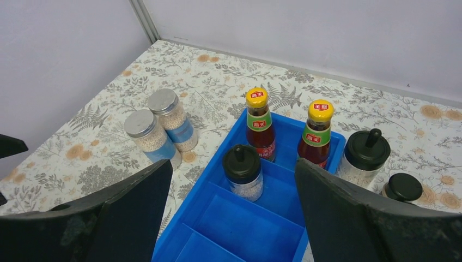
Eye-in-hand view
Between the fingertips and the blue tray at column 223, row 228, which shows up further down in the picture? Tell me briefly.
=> In the picture, the blue tray at column 223, row 228 appears further down.
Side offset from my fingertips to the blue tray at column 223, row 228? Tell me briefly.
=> 0.017 metres to the left, more or less.
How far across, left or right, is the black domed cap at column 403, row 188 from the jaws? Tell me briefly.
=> 0.239 metres to the right, more or less.
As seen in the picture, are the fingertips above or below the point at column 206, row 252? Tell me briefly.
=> The fingertips appear above the point at column 206, row 252 in the picture.
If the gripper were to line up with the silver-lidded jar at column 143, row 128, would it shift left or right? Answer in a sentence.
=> I'd say left.
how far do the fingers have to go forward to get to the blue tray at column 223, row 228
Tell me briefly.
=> Looks like 0.061 metres.
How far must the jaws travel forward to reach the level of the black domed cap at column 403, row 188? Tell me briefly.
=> Roughly 0.069 metres ahead of the tips.
